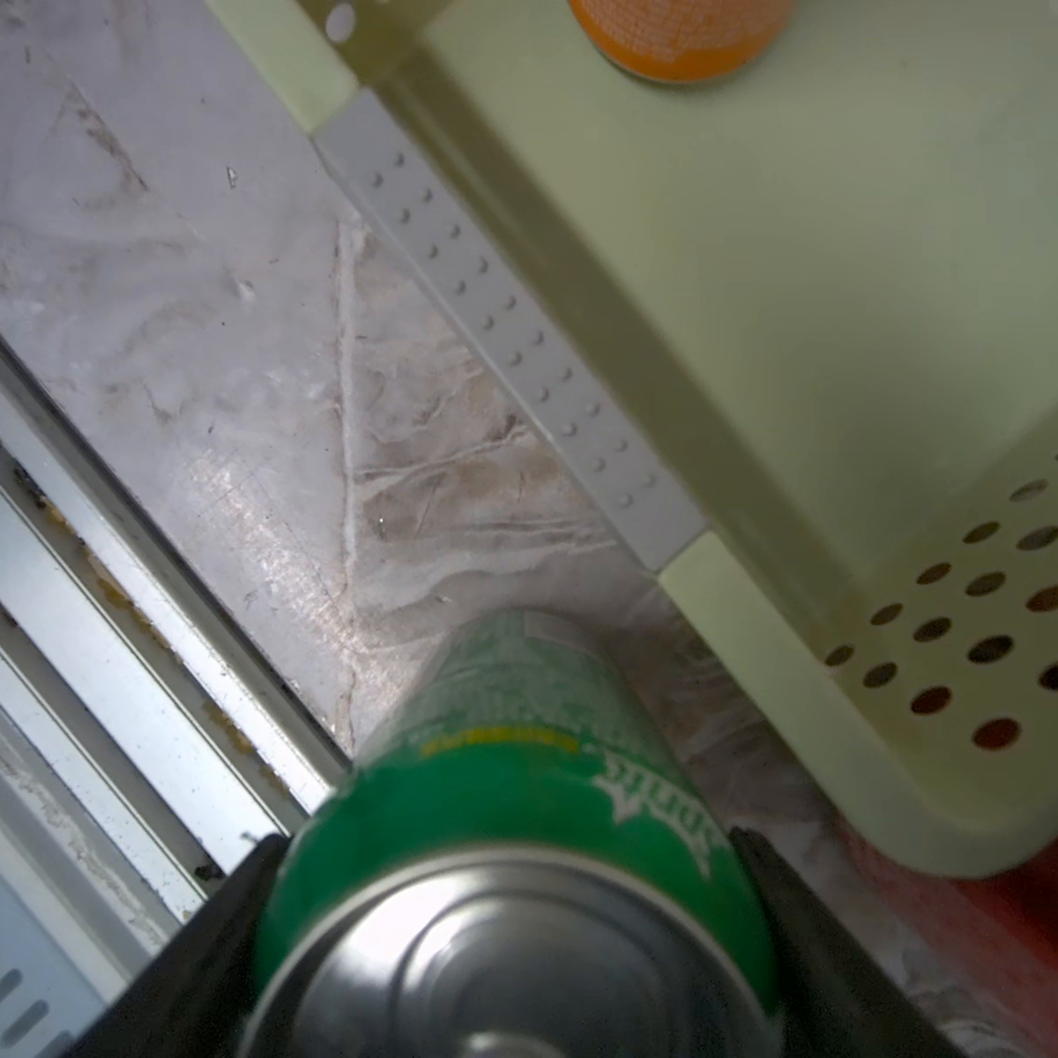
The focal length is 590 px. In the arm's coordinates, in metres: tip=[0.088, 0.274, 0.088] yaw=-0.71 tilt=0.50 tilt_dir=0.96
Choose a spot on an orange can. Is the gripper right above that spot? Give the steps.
Orange can: pixel (677, 41)
Spot straight below the gripper: (531, 725)
Gap right in the picture ≈ 0.037 m
Gap up in the picture ≈ 0.165 m
Picture right, in the arm's axes = (cos(yaw), sin(yaw)) = (cos(-0.71), sin(-0.71)) = (0.758, -0.652)
Picture up, in the arm's axes = (-sin(yaw), cos(yaw)) = (0.652, 0.758)
Move = gap right × picture right + gap up × picture up = 0.037 × (0.758, -0.652) + 0.165 × (0.652, 0.758) = (0.136, 0.101) m
New position = tip + move = (0.088, 0.274) + (0.136, 0.101) = (0.224, 0.375) m
Length of the move = √(0.136² + 0.101²) = 0.169 m
Lined up (within 0.02 m)? 0.169 ≥ 0.02, so no
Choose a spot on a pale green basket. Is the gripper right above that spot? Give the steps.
Pale green basket: pixel (959, 280)
Spot straight below the gripper: (531, 725)
Gap right in the picture ≈ 0.119 m
Gap up in the picture ≈ 0.118 m
Picture right, in the arm's axes = (cos(yaw), sin(yaw)) = (cos(-0.71), sin(-0.71)) = (0.758, -0.652)
Picture up, in the arm's axes = (-sin(yaw), cos(yaw)) = (0.652, 0.758)
Move = gap right × picture right + gap up × picture up = 0.119 × (0.758, -0.652) + 0.118 × (0.652, 0.758) = (0.167, 0.012) m
New position = tip + move = (0.088, 0.274) + (0.167, 0.012) = (0.255, 0.286) m
Length of the move = √(0.167² + 0.012²) = 0.167 m
Lined up (within 0.02 m)? 0.167 ≥ 0.02, so no
